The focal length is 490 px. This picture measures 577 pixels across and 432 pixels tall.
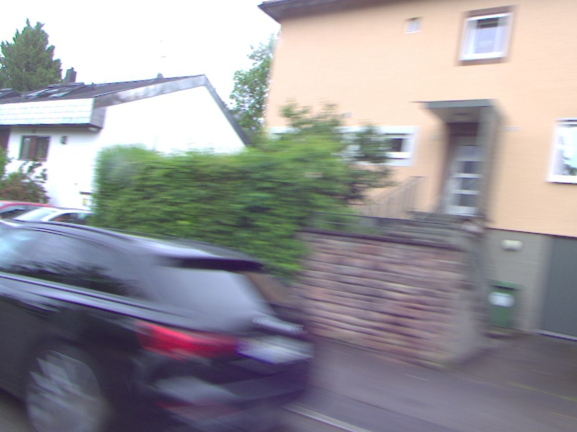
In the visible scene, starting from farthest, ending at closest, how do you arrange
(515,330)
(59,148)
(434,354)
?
(59,148)
(515,330)
(434,354)

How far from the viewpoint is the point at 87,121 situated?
22818mm

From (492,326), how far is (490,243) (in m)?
2.12

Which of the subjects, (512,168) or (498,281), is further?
(512,168)

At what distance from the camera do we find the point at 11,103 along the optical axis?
91.8 feet

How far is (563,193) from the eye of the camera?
10.4m

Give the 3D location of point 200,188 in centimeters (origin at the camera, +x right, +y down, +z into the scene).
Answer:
(-169, -52, 1020)

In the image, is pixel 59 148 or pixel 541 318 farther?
pixel 59 148

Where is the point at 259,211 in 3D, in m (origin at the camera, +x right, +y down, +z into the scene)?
(-0.48, -0.06, 8.97)

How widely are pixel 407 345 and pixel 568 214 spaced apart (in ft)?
19.1

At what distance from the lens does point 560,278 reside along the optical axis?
10.2 metres

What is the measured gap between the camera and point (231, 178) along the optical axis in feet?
31.8

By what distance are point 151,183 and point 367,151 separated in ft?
15.1

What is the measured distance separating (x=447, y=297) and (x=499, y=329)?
4030 mm

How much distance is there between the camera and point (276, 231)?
8.68 m

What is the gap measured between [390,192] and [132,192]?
5882mm

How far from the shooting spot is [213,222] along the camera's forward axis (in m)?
9.78

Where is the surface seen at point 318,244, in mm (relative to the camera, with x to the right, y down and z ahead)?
(518, 466, 8264)

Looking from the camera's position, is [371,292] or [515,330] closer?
[371,292]

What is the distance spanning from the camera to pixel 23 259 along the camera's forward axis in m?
4.23

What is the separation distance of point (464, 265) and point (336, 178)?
275 centimetres

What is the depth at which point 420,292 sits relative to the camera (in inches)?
275

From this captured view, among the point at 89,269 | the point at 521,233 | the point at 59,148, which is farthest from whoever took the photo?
the point at 59,148
